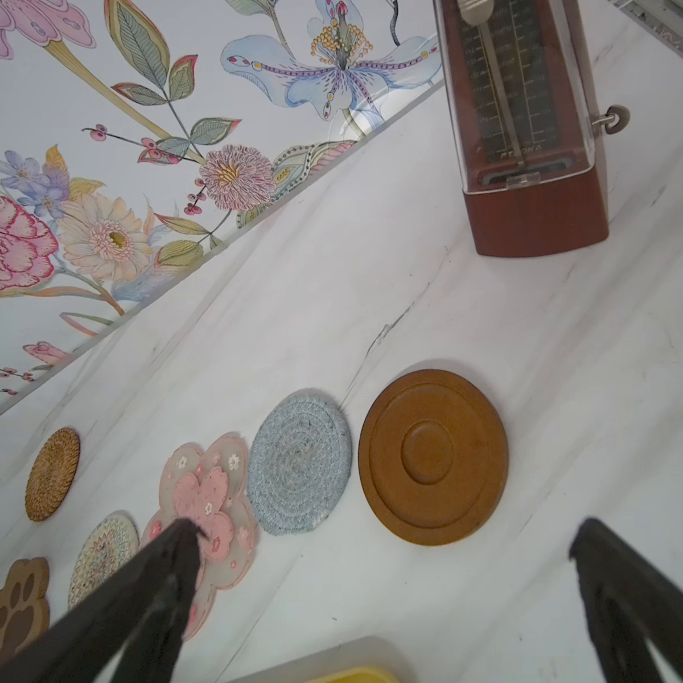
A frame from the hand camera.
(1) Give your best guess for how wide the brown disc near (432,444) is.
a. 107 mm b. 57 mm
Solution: a.
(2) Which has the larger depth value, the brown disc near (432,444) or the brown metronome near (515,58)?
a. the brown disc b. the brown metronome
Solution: a.
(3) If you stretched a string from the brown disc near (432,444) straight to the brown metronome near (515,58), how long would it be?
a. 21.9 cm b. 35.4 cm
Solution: a.
